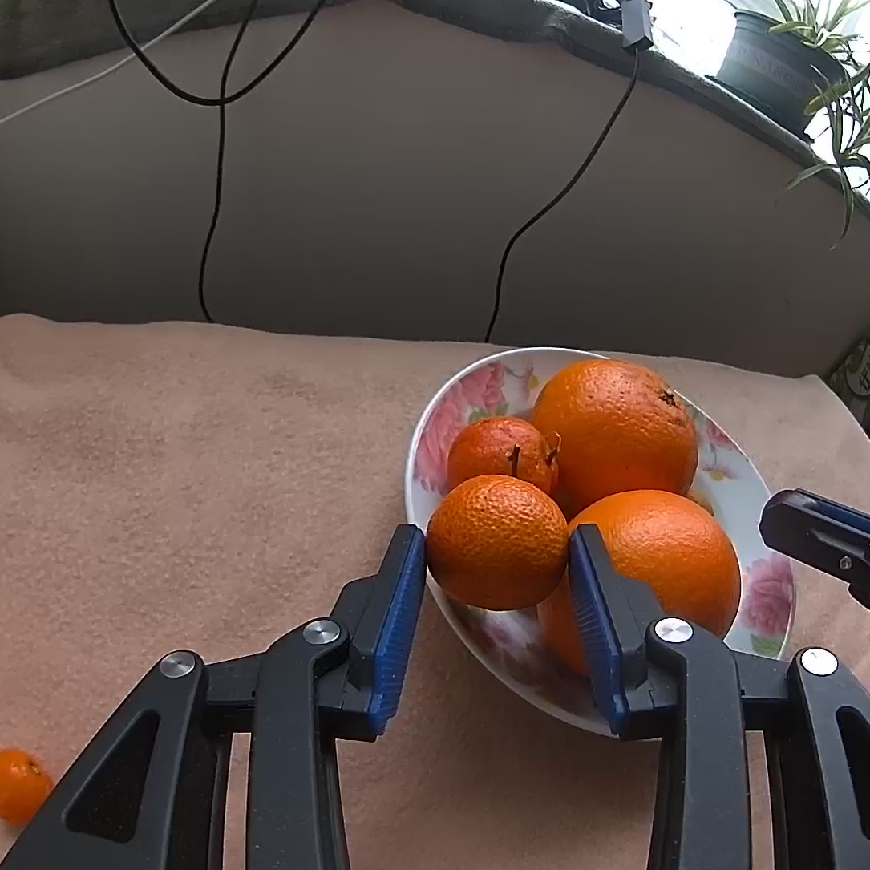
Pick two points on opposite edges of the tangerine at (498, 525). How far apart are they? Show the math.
True span: about 3.4 cm
Opposite edges: (488, 609), (505, 476)
Span in the image = sqrt((505 - 488)^2 + (609 - 476)^2) = 134 px
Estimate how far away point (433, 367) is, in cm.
24.7
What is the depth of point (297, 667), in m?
0.067
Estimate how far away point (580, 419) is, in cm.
17.9
